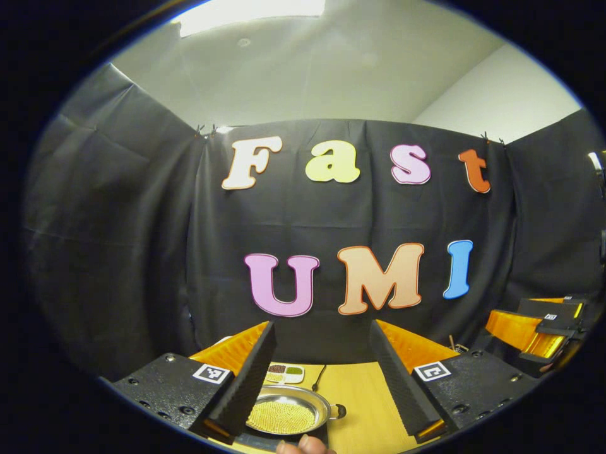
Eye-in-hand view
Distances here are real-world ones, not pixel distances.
Q: The spot at pixel (162, 142) to the spot at pixel (485, 239), how far? No need to be exact. Don't use digits.
A: one hundred sixty centimetres
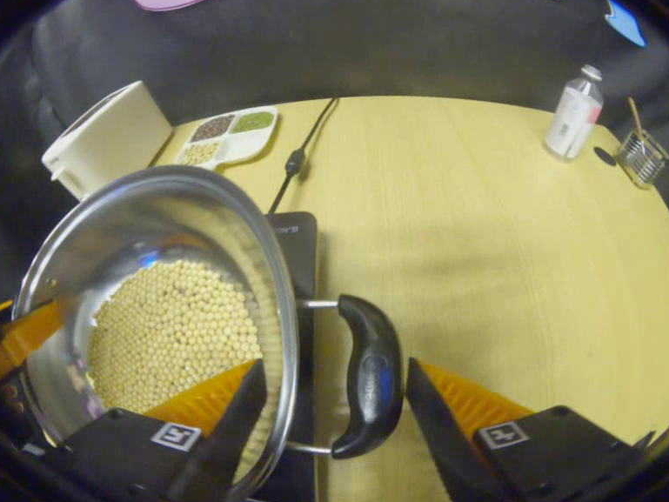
Q: The spot at pixel (232, 221) to the spot at pixel (565, 301), how far? No need to be exact. Don't use digits.
A: thirty-one centimetres
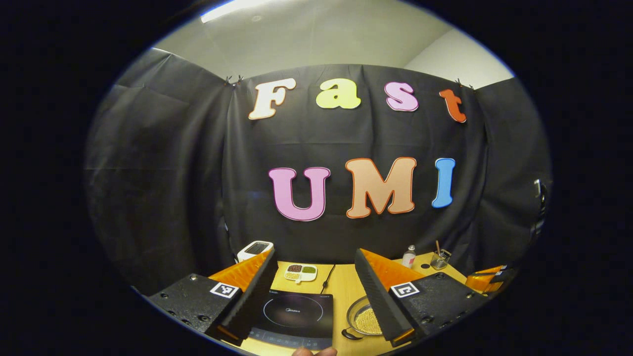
Q: The spot at pixel (348, 262) to the spot at pixel (316, 151), how far? No need to be exact. Don't use digits.
A: sixty-nine centimetres
